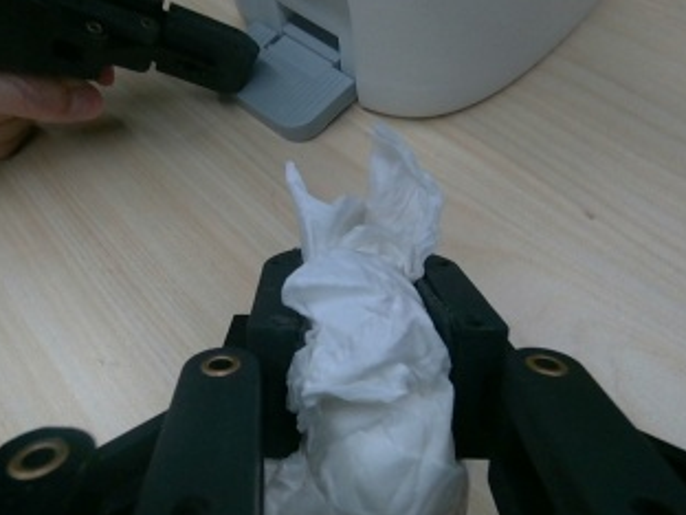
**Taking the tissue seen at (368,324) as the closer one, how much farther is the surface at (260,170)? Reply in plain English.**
From the viewpoint, the surface at (260,170) is farther than the tissue seen at (368,324) by approximately 13.5 cm.

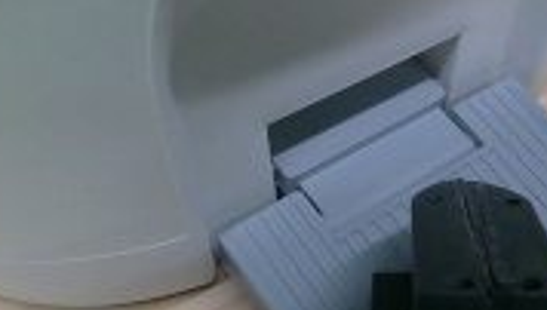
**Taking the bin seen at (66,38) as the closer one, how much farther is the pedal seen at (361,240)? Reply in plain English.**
From the viewpoint, the pedal seen at (361,240) is farther than the bin seen at (66,38) by approximately 4.1 cm.

